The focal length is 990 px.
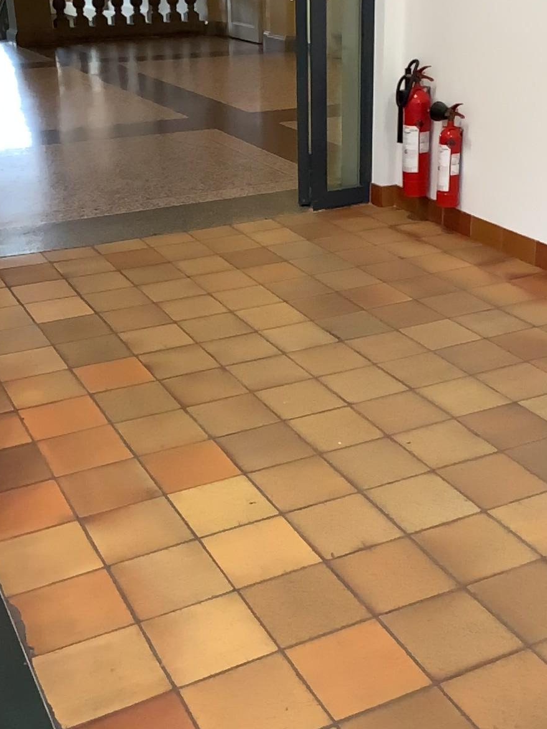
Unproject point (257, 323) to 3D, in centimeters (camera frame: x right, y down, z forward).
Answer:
(-7, -17, 402)

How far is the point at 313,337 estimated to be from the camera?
3.88 m

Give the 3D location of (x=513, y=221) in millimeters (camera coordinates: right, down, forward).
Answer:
(1161, -693, 4741)

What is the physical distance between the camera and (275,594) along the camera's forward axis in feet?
7.95

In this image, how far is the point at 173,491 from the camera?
2862 mm

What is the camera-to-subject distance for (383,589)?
2.43 m

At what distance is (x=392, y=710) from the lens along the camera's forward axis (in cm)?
205

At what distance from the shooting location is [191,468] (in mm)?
2978

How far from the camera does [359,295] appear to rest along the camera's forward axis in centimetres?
429

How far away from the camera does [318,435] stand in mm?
3151

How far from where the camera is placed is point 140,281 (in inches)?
176

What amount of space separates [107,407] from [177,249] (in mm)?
1684

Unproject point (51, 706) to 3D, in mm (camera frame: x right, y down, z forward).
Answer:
(-459, 709, 2090)
